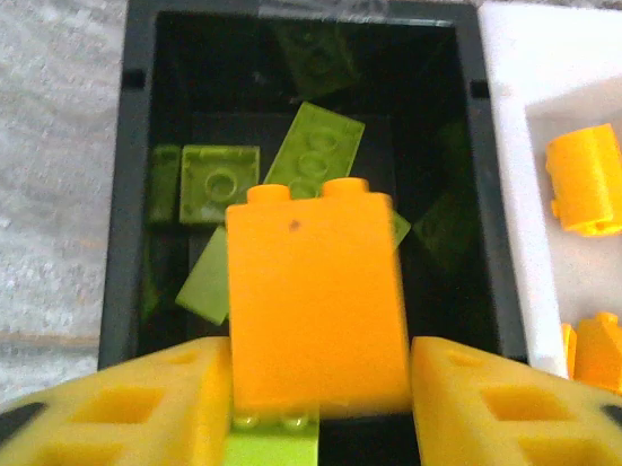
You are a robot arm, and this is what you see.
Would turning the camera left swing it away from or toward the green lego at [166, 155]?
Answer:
Toward.
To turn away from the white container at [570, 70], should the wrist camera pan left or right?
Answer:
Left.
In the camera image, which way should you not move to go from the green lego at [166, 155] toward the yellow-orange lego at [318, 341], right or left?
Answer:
Left.
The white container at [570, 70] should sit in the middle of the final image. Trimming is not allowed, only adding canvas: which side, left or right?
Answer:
Right.
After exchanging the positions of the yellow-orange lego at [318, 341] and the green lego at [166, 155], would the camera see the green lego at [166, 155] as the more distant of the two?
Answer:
No.
